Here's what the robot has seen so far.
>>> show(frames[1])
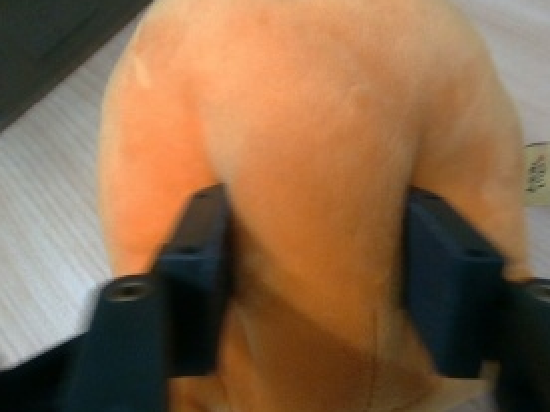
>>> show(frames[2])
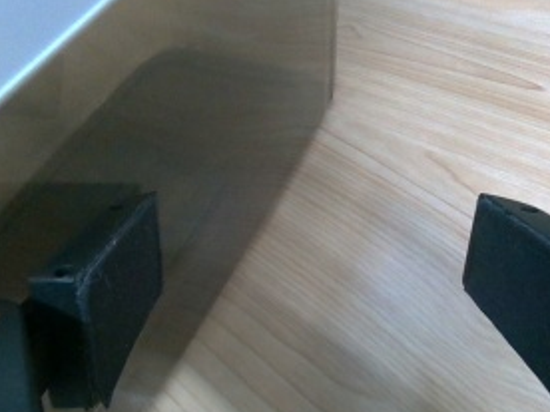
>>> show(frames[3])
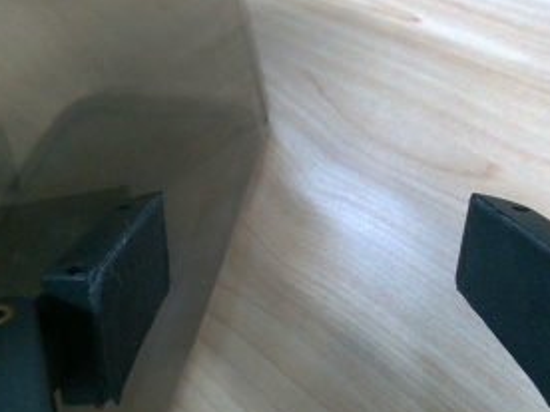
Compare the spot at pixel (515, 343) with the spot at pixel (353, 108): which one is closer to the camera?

the spot at pixel (515, 343)

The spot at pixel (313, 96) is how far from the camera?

20.1 cm

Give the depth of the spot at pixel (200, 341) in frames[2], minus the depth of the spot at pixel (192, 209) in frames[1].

6.8 cm

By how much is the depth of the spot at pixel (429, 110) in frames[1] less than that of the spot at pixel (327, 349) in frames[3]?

4.0 cm

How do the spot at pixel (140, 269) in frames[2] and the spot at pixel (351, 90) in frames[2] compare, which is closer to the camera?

the spot at pixel (140, 269) in frames[2]

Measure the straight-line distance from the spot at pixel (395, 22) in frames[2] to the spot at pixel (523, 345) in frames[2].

19.9 cm

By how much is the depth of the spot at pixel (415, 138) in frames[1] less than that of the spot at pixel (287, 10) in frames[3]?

13.9 cm

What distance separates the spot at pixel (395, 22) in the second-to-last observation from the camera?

23.6 cm

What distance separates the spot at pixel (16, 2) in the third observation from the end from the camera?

28.8 cm

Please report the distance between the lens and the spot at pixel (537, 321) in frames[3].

7.8 cm

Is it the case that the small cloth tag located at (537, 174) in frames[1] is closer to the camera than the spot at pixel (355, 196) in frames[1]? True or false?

false

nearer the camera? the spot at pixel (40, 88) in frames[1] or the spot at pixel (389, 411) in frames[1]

the spot at pixel (389, 411) in frames[1]

